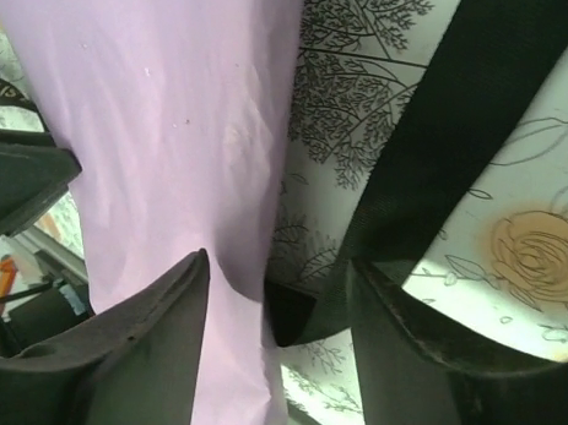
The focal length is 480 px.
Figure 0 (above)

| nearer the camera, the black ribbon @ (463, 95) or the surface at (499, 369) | The surface at (499, 369). |
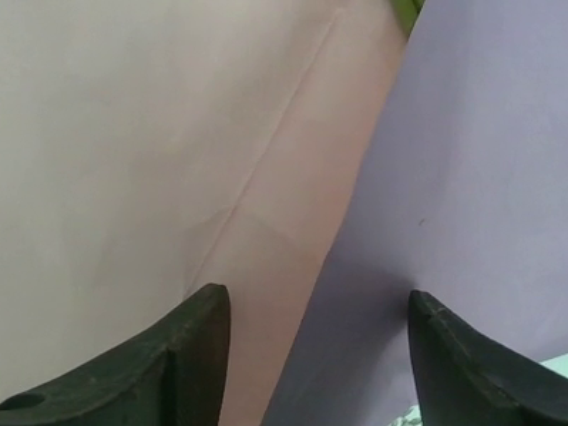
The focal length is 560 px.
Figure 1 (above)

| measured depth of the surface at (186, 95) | 148 mm. |
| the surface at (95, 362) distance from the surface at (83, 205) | 61 mm. |
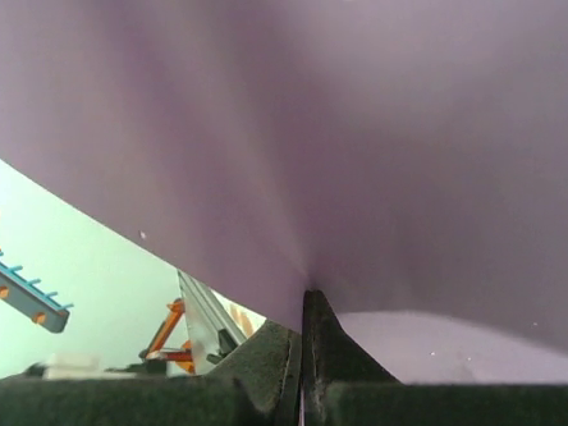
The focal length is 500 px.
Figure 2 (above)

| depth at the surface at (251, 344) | 98 mm. |
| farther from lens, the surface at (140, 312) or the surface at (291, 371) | The surface at (140, 312). |
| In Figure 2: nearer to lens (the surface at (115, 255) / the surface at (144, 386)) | The surface at (144, 386). |
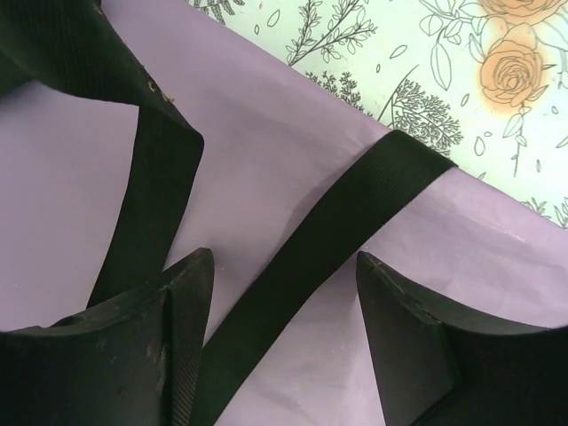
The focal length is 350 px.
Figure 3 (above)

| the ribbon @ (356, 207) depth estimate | 152 mm. |
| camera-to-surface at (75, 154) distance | 164 mm. |
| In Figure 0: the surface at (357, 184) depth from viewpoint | 154 mm. |
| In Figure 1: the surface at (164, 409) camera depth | 92 mm. |
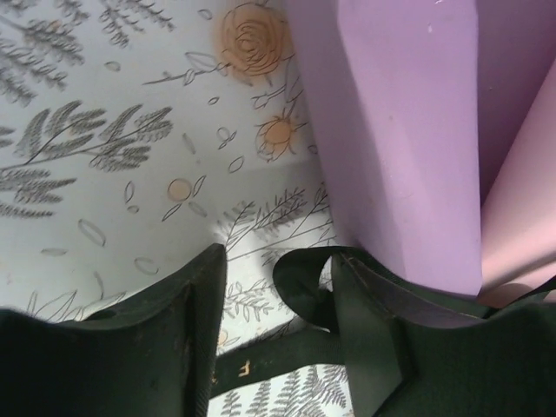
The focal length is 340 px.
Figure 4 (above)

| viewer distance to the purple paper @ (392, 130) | 101 mm. |
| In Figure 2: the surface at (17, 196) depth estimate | 711 mm. |
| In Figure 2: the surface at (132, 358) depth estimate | 902 mm. |
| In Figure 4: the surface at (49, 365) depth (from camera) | 43 mm. |
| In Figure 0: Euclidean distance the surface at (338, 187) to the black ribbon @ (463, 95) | 56 mm. |
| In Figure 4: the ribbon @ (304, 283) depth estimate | 171 mm. |
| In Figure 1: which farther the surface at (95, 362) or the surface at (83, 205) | The surface at (83, 205). |
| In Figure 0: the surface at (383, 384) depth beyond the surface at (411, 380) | 20 mm. |
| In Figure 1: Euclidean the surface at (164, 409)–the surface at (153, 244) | 64 mm. |
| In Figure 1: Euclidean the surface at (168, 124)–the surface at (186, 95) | 9 mm. |
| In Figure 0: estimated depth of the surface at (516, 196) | 118 mm. |
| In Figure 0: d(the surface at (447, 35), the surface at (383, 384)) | 79 mm. |
